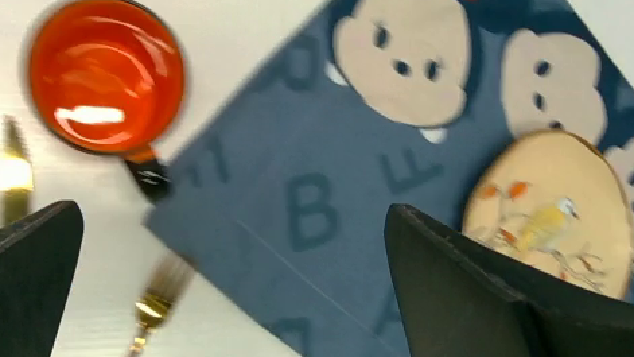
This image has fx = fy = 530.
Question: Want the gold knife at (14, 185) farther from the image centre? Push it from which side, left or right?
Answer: right

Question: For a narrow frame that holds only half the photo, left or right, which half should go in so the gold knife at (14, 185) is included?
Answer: left

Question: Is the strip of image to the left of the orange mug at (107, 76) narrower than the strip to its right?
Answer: yes

